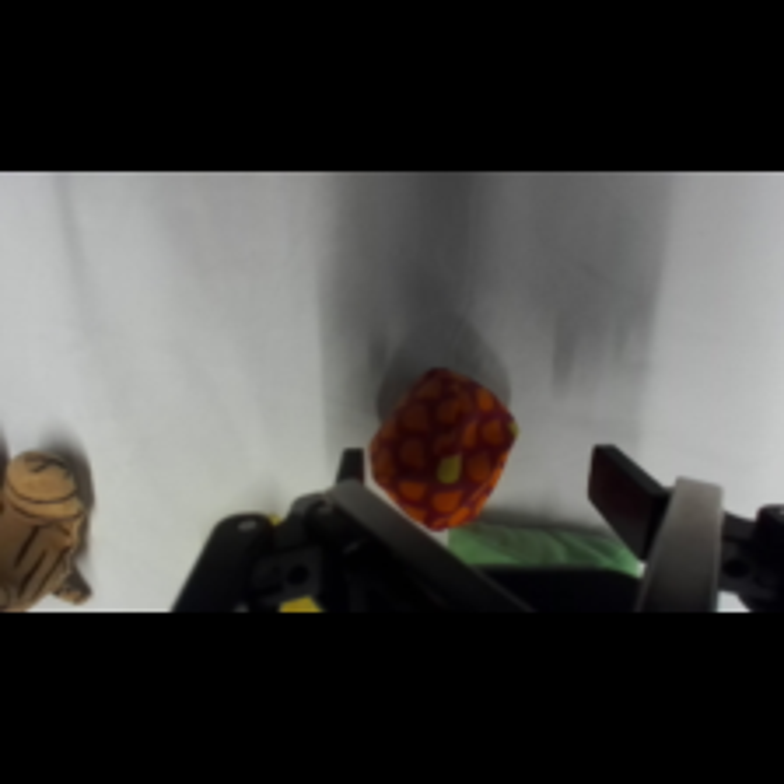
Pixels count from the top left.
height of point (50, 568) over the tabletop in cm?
Its height is 2.4 cm.
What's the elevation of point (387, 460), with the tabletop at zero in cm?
Its height is 4.9 cm.
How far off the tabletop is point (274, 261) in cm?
Its height is 0.0 cm.
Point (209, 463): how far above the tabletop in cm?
Its height is 0.0 cm.
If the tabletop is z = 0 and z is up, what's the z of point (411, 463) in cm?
It's 5.4 cm up.
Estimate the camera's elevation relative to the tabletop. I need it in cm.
It's 20.9 cm up.
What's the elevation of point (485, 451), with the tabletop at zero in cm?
It's 5.3 cm up.
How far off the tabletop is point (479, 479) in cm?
It's 5.6 cm up.
